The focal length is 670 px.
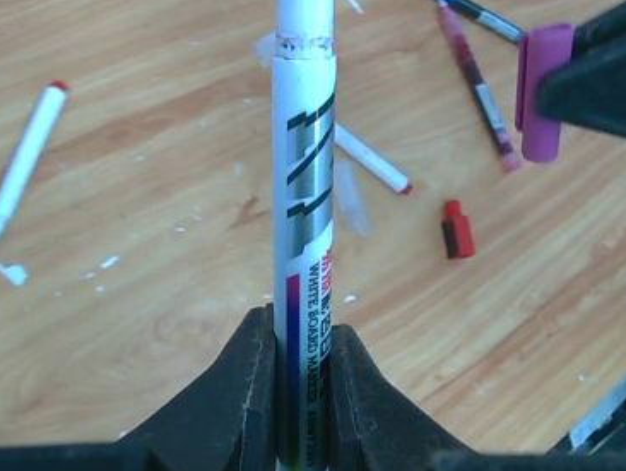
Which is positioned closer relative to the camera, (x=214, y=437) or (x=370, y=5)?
(x=214, y=437)

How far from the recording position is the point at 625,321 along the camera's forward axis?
438 millimetres

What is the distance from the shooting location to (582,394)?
407 millimetres

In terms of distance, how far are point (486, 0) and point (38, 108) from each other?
0.31 metres

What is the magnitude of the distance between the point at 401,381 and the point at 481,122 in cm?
17.7

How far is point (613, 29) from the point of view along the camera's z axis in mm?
181

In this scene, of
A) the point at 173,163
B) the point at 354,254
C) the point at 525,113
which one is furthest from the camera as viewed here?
the point at 354,254

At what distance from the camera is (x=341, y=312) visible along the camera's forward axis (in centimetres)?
35.3

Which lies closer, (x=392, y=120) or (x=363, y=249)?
(x=363, y=249)

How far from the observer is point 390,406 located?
0.09 metres

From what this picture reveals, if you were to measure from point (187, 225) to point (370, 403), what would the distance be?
0.25 m

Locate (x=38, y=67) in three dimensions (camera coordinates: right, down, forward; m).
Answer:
(-0.132, -0.080, 0.319)

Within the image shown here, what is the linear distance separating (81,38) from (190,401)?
0.28 meters

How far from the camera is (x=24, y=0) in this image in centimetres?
32.5

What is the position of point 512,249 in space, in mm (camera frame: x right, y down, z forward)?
(123, 9, 413)

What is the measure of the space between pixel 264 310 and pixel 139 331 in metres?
0.18

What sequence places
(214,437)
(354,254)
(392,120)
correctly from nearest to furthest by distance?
(214,437)
(354,254)
(392,120)

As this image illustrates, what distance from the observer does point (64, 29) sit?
330 mm

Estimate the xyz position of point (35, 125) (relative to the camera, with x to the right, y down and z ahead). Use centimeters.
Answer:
(-12.7, -5.0, 30.4)

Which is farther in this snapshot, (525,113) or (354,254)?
(354,254)

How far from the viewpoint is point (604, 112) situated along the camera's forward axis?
18.1 centimetres

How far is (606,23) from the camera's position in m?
0.18

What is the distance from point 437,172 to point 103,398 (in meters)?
0.23
